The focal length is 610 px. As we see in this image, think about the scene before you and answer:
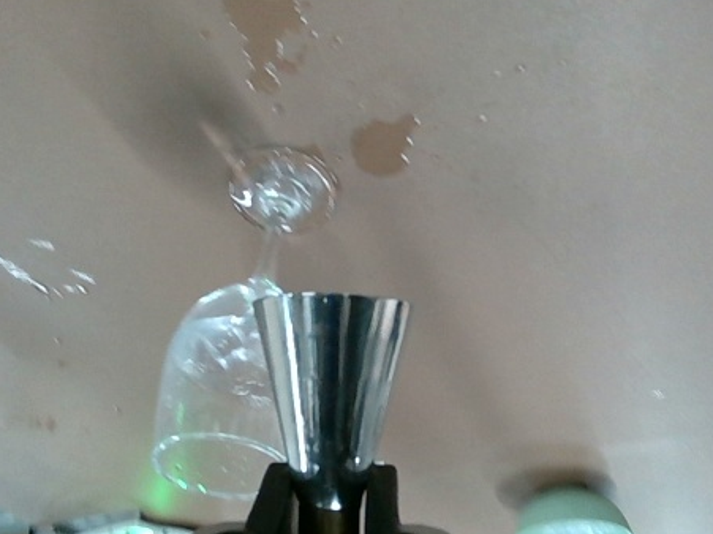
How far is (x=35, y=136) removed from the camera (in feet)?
1.26

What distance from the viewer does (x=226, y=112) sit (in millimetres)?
364

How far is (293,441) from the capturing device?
0.14 metres

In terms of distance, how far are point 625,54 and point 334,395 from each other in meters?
0.28

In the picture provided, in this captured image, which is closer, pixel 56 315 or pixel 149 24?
pixel 149 24

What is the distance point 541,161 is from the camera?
37.6 centimetres

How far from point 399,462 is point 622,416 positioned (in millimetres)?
238

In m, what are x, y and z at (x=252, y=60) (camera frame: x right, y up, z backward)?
(-0.057, 0.113, -0.341)

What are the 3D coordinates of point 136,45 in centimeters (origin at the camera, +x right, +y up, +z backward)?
(-11.9, 12.0, -33.8)

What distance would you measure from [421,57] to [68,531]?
86.1 cm

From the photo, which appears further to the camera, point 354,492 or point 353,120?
point 353,120

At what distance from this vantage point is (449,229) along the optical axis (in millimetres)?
420

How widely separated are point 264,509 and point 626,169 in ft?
1.07

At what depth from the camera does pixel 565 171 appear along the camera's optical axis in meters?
0.38

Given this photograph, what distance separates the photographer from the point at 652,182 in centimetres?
38.2

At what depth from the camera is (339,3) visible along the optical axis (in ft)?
1.04

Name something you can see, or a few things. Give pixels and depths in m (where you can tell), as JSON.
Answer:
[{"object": "silver jigger", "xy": [328, 365], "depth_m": 0.135}, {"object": "glass bowl", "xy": [223, 391]}]

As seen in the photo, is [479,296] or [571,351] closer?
[479,296]
